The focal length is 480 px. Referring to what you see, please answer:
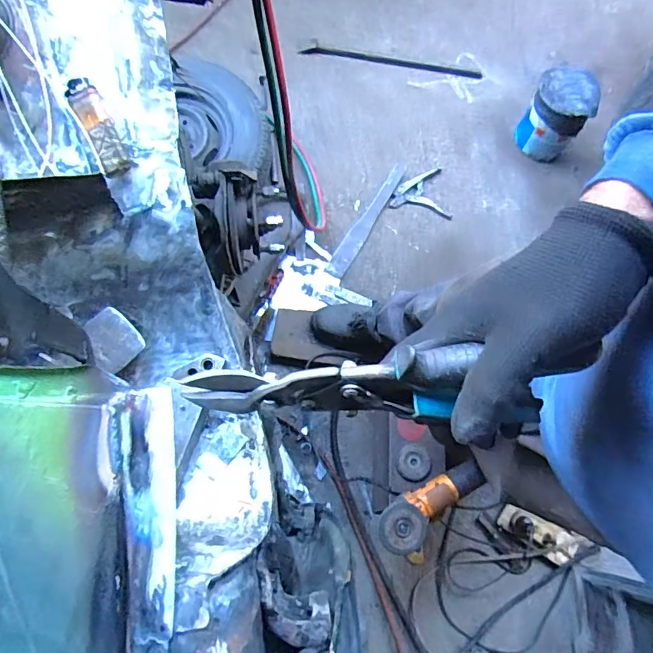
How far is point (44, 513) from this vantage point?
0.812 ft

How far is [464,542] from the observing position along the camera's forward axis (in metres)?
1.24

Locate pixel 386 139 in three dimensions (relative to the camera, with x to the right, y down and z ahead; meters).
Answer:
(0.195, -0.608, 1.570)

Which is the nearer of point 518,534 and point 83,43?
point 83,43

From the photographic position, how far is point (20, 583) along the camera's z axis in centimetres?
24.0

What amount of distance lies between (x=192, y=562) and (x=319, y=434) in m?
1.01

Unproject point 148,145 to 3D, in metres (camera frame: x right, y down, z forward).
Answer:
(-0.145, -0.147, 0.392)

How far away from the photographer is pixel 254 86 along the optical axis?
1.49 m

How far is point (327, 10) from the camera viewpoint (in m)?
1.68

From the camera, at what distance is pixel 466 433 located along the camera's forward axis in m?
0.26

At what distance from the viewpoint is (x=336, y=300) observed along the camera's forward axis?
1405mm

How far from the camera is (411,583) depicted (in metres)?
1.22

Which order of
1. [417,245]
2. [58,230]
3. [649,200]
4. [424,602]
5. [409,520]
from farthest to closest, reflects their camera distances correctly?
[417,245] > [424,602] > [409,520] > [58,230] > [649,200]

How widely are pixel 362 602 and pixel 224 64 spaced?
1.69m

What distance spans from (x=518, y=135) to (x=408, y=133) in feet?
1.19

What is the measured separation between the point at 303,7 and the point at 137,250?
1630mm

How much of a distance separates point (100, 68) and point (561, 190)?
1.50 meters

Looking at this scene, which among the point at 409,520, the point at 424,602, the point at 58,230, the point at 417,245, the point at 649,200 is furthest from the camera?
the point at 417,245

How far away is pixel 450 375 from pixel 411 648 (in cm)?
120.5

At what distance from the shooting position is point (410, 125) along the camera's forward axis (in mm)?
1589

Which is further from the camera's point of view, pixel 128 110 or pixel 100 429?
pixel 128 110

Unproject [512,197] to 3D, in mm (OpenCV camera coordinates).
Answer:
(590, -410, 1530)

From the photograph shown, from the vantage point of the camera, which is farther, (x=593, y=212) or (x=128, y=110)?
(x=128, y=110)
